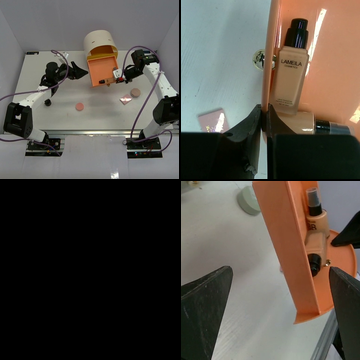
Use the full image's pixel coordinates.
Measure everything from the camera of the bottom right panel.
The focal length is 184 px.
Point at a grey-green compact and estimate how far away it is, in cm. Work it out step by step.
Position in the image: (248, 199)
Edges: (242, 188), (252, 215)
Apparent size = √((252 - 242)² + (215 - 188)²) = 29 px
Real size ≈ 7.1 cm
Depth = focal length × real size / apparent size = 184 × 7.1 / 29 = 45.0 cm
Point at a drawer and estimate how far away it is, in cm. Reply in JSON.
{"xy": [285, 239], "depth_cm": 16.8}
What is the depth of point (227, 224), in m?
0.424
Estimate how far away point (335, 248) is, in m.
0.308
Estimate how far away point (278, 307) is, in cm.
43.8
